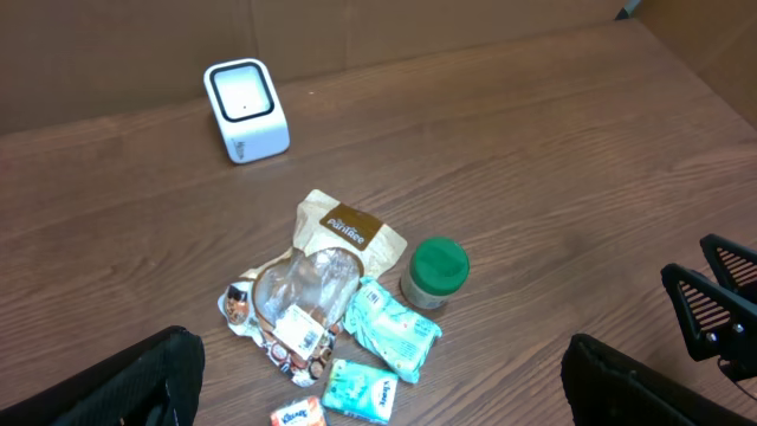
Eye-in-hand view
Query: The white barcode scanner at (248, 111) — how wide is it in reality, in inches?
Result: 3.4 in
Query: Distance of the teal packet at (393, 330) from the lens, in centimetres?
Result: 45.5 cm
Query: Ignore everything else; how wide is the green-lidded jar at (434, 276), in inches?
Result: 2.4 in
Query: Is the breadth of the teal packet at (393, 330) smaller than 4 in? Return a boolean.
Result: true
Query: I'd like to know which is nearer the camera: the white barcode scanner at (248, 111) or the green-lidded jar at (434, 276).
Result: the green-lidded jar
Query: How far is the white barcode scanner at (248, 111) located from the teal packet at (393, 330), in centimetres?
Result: 35.2 cm
